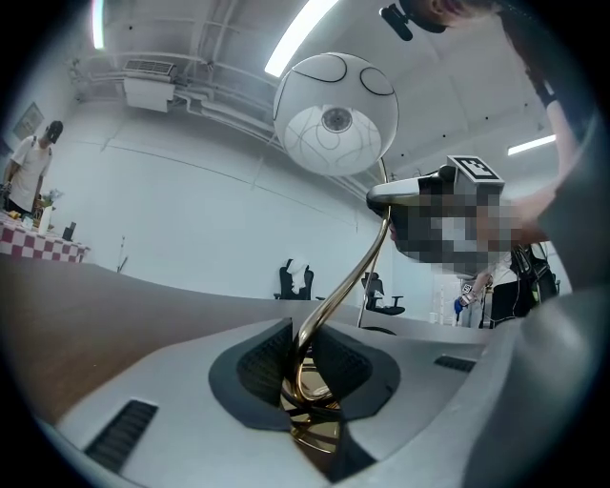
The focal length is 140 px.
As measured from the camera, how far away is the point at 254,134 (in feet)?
5.705

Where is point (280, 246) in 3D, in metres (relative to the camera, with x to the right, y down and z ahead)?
(-0.357, 0.042, 2.165)

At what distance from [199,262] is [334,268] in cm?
219.3

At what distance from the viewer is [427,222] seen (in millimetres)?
149

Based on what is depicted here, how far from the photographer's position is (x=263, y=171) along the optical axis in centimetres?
216.9

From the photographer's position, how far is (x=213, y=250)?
164.6 cm

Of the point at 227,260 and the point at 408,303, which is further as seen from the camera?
the point at 408,303

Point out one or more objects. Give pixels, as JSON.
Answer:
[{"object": "brass stem", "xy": [344, 285]}]

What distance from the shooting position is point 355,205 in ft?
11.118

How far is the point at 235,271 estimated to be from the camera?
1.770 metres

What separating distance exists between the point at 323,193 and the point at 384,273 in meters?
2.508

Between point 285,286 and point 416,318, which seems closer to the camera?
point 285,286

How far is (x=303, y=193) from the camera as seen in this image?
2547 millimetres

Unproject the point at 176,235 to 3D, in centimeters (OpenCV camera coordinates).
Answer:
(-154.9, -9.5, 141.7)

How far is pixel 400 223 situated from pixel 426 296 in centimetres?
396.9

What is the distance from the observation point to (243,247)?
186.3 cm

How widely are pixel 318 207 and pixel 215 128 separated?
2.316 metres

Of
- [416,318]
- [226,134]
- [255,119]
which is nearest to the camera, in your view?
[255,119]
